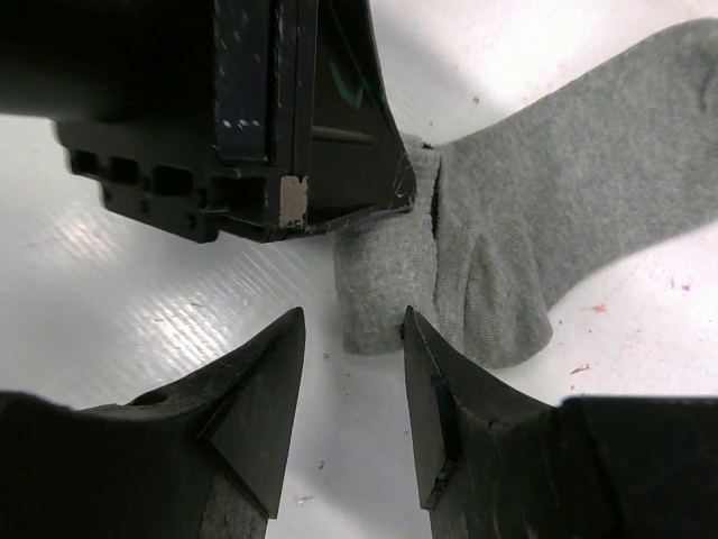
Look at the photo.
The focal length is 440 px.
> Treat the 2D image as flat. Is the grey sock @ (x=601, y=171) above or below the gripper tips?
above
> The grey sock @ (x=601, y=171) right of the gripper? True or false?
true
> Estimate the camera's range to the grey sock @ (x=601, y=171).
about 7.5 inches
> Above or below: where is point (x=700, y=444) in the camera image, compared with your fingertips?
below
